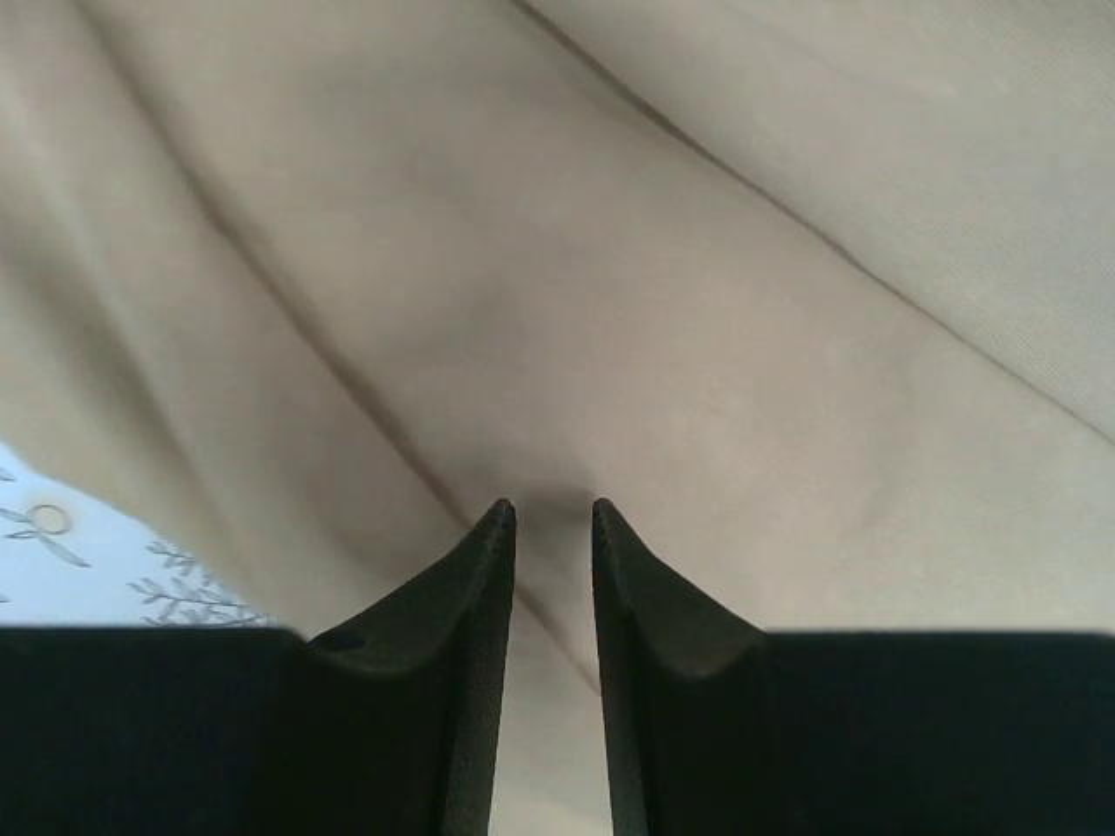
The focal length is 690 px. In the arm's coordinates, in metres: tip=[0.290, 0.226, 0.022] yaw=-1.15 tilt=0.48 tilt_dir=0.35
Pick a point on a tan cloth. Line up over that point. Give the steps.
Tan cloth: pixel (361, 270)
Where the gripper would land: (551, 499)
Offset right in the picture ≈ -0.037 m
Offset up in the picture ≈ 0.052 m
Picture right, in the arm's axes = (cos(yaw), sin(yaw)) = (cos(-1.15), sin(-1.15)) = (0.408, -0.913)
Picture up, in the arm's axes = (-sin(yaw), cos(yaw)) = (0.913, 0.408)
Move = offset right * picture right + offset up * picture up = -0.037 * (0.408, -0.913) + 0.052 * (0.913, 0.408) = (0.032, 0.055) m
New position = tip + move = (0.290, 0.226) + (0.032, 0.055) = (0.322, 0.281) m
Distance to move = sqrt(0.032^2 + 0.055^2) = 0.064 m
Already lined up (within 0.02 m)? 0.064 >= 0.02, so no
